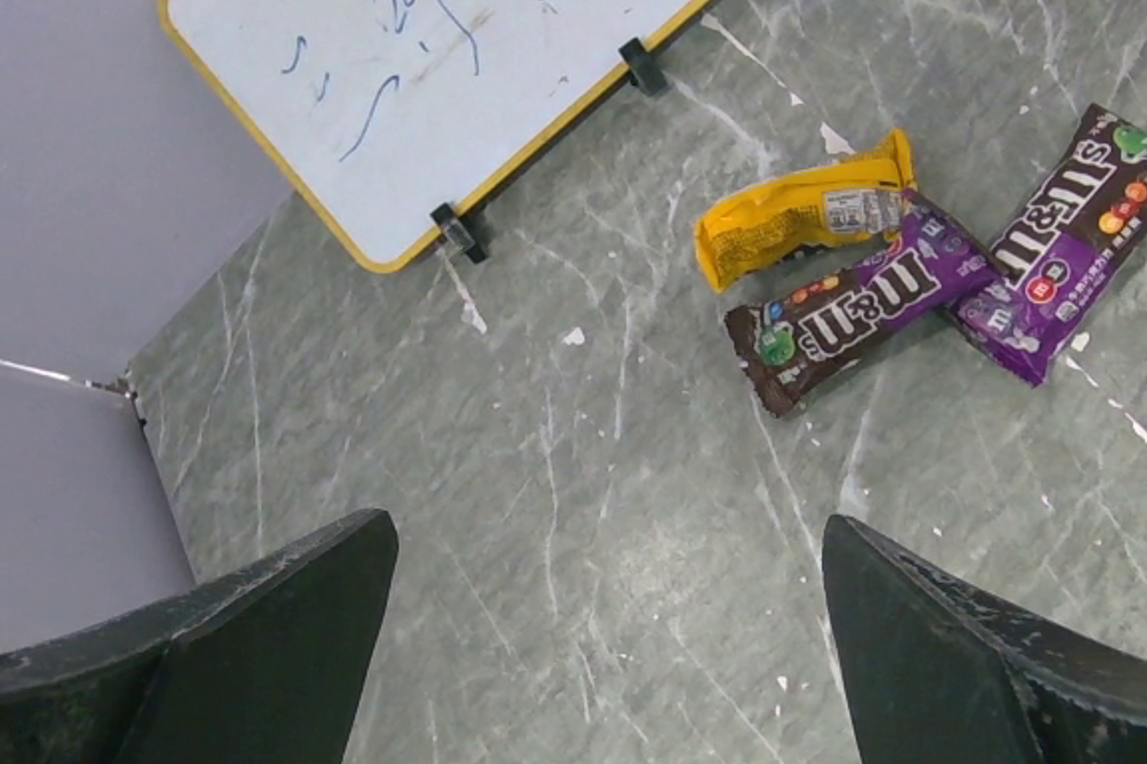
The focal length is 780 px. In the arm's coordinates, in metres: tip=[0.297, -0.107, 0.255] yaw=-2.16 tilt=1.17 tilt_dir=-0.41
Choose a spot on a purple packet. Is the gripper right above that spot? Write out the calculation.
Purple packet: pixel (1120, 176)
Spot straight below the gripper: (849, 600)
Error right in the picture ≈ 0.130 m
Error up in the picture ≈ 0.171 m
Picture right, in the arm's axes = (cos(yaw), sin(yaw)) = (cos(-2.16), sin(-2.16)) = (-0.556, -0.831)
Picture up, in the arm's axes = (-sin(yaw), cos(yaw)) = (0.831, -0.556)
Move = error right × picture right + error up × picture up = 0.130 × (-0.556, -0.831) + 0.171 × (0.831, -0.556) = (0.070, -0.203) m
Target = tip + move = (0.297, -0.107) + (0.070, -0.203) = (0.367, -0.310) m
Distance to move = √(0.070² + (-0.203)²) = 0.215 m
Lined up (within 0.02 m)? 0.215 ≥ 0.02, so no
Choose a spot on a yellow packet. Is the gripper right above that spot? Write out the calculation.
Yellow packet: pixel (844, 202)
Spot straight below the gripper: (849, 600)
Error right in the picture ≈ 0.016 m
Error up in the picture ≈ 0.183 m
Picture right, in the arm's axes = (cos(yaw), sin(yaw)) = (cos(-2.16), sin(-2.16)) = (-0.556, -0.831)
Picture up, in the arm's axes = (-sin(yaw), cos(yaw)) = (0.831, -0.556)
Move = error right × picture right + error up × picture up = 0.016 × (-0.556, -0.831) + 0.183 × (0.831, -0.556) = (0.143, -0.115) m
Target = tip + move = (0.297, -0.107) + (0.143, -0.115) = (0.440, -0.222) m
Distance to move = √(0.143² + (-0.115)²) = 0.184 m
Lined up (within 0.02 m)? 0.184 ≥ 0.02, so no
